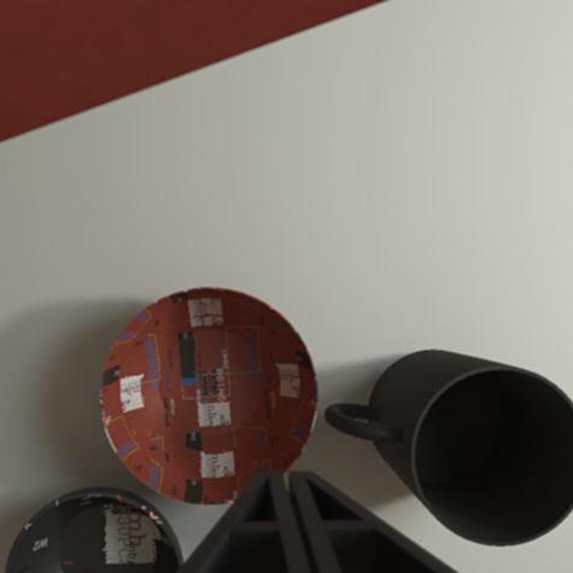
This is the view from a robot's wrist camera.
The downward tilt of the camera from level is 84°.
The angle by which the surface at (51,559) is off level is 47°.
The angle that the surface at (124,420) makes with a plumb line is 24°.
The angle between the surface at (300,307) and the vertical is 90°.
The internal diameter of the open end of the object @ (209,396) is 13.2 centimetres.
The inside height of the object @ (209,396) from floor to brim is 6.0 centimetres.
